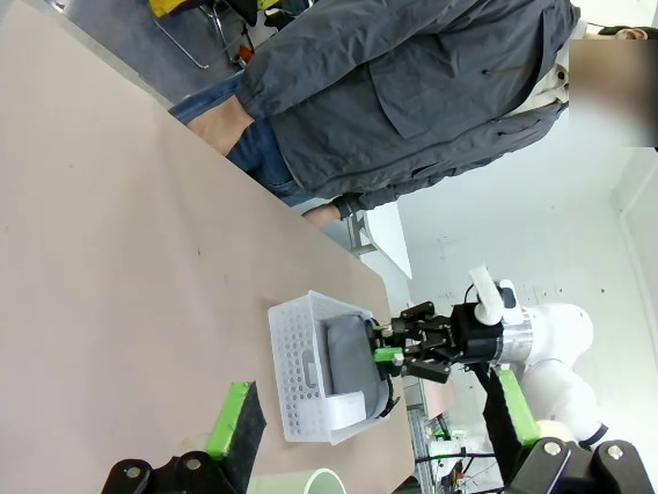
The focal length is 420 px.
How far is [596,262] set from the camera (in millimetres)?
3189

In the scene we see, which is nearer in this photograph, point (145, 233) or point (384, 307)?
point (145, 233)

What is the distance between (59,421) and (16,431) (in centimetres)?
4.1

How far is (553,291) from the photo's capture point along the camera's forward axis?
3.300m

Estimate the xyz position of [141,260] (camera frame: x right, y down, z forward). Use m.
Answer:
(-0.191, 0.012, 0.397)

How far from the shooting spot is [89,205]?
0.347 meters

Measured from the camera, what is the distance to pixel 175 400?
15.02 inches

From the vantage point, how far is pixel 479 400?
3112mm

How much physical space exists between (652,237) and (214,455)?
3.705 metres

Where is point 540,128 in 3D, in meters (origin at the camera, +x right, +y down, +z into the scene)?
(0.412, -0.240, 0.731)

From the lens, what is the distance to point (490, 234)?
3.742 meters

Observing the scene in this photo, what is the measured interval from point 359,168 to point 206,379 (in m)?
0.490

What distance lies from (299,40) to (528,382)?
60.8cm

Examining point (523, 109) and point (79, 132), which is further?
point (523, 109)

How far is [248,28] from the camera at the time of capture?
267.9 centimetres

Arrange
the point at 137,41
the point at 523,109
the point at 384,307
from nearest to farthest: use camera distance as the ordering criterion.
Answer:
1. the point at 523,109
2. the point at 384,307
3. the point at 137,41

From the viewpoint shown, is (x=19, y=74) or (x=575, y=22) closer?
(x=19, y=74)

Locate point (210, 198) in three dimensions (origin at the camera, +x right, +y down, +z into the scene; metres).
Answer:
(-0.159, -0.065, 0.542)

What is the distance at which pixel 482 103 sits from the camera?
65.9 centimetres

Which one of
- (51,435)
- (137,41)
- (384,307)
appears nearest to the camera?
(51,435)

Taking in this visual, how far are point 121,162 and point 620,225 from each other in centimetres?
400.8

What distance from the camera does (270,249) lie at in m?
0.659

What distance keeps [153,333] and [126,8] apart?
2026 millimetres
